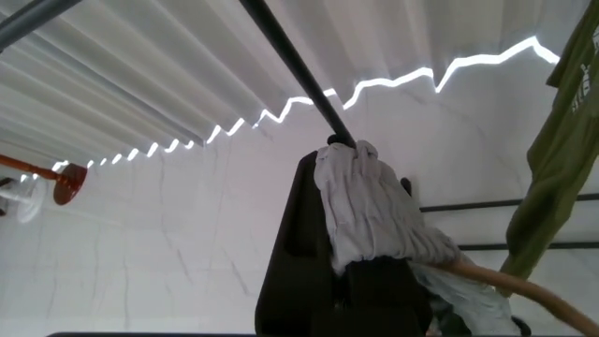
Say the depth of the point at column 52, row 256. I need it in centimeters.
207.5 centimeters
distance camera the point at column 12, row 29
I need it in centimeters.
33.3 centimeters
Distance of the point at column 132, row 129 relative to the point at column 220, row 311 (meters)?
1.151 meters
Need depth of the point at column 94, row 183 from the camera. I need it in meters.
2.218 meters
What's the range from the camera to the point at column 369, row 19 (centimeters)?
106.6 centimeters
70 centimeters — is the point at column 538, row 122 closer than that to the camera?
nope
